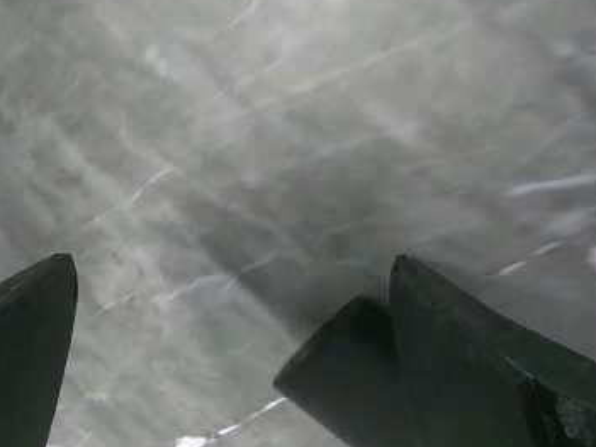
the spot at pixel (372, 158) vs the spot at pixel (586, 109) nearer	spot at pixel (586, 109)
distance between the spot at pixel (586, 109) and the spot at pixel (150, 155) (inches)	3.9
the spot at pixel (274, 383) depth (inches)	6.9
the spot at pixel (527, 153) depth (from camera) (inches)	5.1
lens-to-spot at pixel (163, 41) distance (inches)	5.9
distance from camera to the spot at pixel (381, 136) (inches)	5.5
